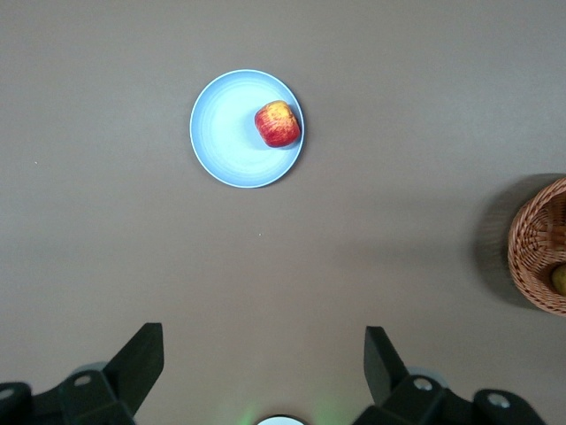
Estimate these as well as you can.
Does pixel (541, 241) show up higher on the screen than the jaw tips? yes
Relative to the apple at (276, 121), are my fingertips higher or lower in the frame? lower
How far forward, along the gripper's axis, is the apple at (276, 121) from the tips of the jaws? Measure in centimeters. 38.6
